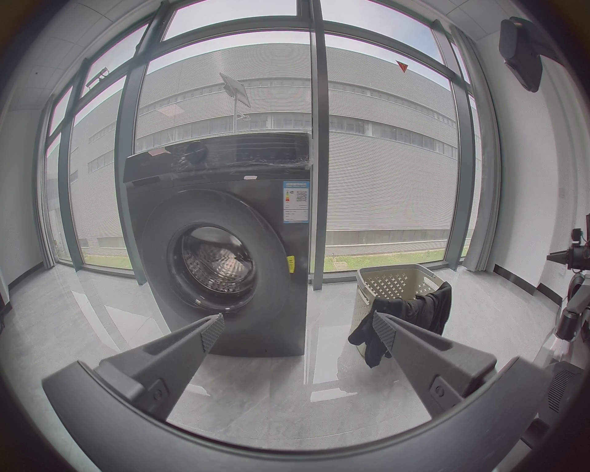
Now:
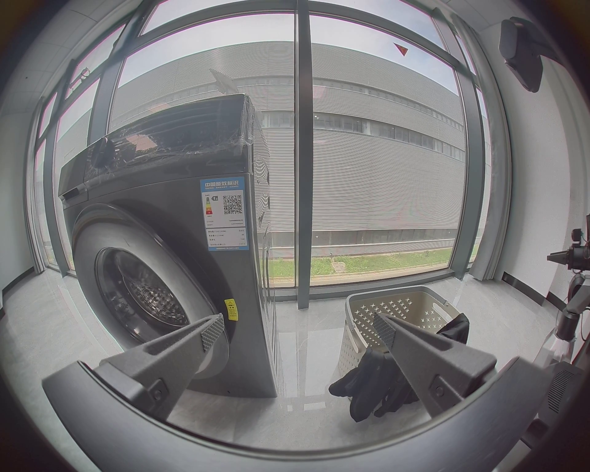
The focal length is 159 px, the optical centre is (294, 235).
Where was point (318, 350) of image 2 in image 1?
[333, 320]
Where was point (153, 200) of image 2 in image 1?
[247, 190]
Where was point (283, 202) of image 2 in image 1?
hidden
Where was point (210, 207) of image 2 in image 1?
[288, 197]
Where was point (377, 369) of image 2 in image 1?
[384, 310]
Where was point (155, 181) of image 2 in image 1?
[251, 179]
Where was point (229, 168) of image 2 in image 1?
[301, 176]
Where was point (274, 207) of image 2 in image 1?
hidden
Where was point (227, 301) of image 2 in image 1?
[288, 258]
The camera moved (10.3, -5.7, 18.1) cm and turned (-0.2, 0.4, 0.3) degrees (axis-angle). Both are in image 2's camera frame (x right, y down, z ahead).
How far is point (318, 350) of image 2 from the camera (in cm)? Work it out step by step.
Same point in image 1: (333, 320)
Lens distortion: too large to triangulate
Depth by eye ≈ 63.5 cm
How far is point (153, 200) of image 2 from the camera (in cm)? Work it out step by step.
Same point in image 1: (247, 190)
Lens distortion: too large to triangulate
Depth by eye ≈ 19.8 cm
